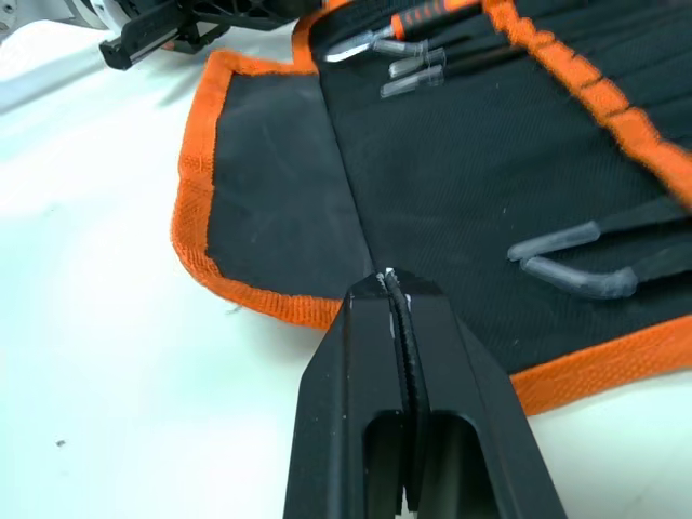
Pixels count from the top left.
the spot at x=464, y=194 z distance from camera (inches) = 5
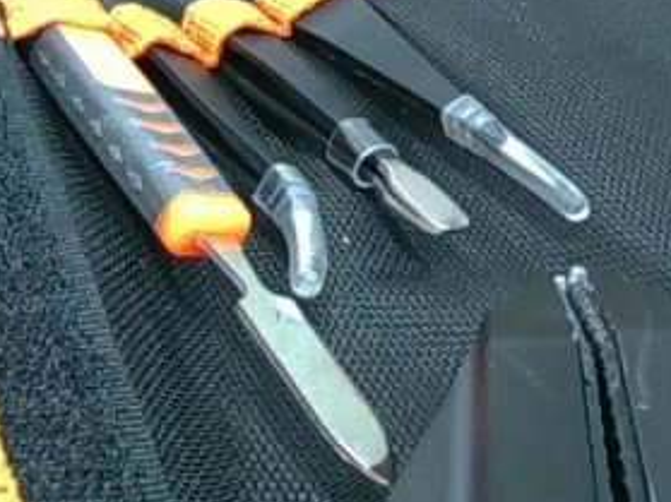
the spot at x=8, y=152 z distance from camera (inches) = 4
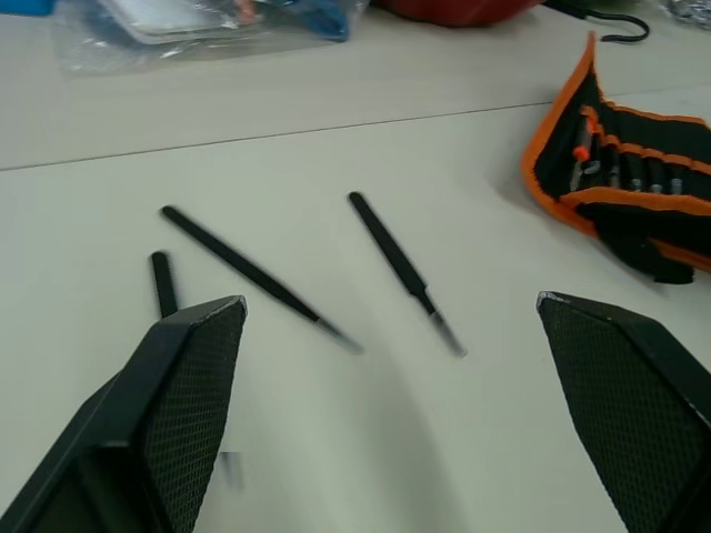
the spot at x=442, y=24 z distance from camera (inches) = 17
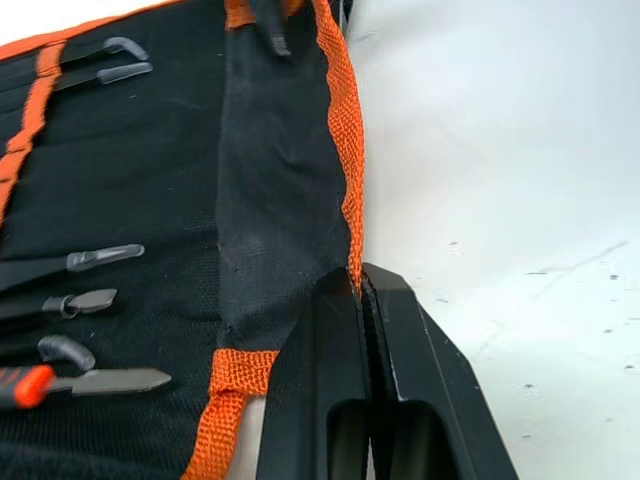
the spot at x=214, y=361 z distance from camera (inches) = 4
